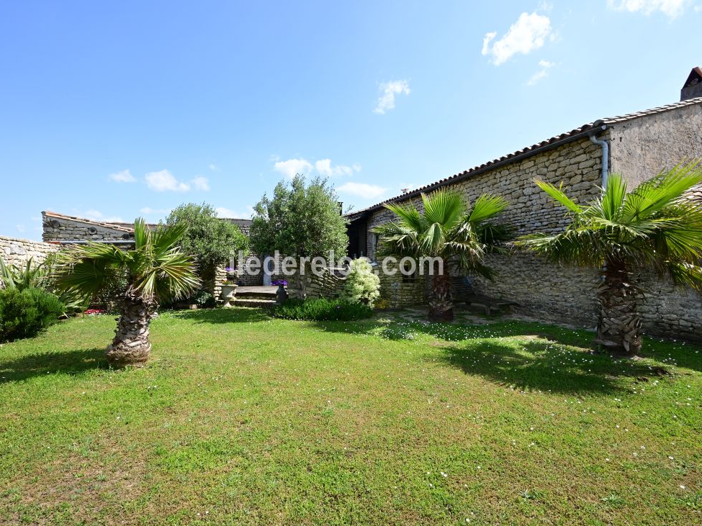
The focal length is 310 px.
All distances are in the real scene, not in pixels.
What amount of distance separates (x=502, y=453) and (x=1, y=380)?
6.81 metres

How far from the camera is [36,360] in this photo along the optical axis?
5.28 meters

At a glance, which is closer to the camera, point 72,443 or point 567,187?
point 72,443

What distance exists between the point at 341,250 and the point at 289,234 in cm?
197

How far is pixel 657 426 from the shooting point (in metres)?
3.63

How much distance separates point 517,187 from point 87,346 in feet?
40.8

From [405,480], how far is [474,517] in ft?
1.82

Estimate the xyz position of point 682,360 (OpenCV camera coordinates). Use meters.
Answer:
(5.89, 1.73, 5.78)

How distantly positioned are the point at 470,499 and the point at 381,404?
5.37ft

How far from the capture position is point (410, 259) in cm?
1050

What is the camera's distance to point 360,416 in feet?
12.1

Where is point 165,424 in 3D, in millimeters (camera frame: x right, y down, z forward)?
(-2088, 1813, 3363)

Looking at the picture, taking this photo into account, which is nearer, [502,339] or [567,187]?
[502,339]

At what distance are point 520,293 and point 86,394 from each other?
1122 cm

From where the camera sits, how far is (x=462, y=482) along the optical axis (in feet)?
8.69

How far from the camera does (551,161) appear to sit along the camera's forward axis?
30.4 ft

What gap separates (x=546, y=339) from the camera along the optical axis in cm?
719

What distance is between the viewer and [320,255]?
11.1 m

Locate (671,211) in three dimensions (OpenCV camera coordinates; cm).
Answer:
(523, -84, 530)

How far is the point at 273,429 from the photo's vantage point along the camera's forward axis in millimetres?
3333

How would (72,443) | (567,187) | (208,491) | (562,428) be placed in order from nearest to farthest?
(208,491)
(72,443)
(562,428)
(567,187)

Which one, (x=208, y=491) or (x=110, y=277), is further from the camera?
(x=110, y=277)

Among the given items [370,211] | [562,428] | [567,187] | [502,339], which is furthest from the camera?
[370,211]
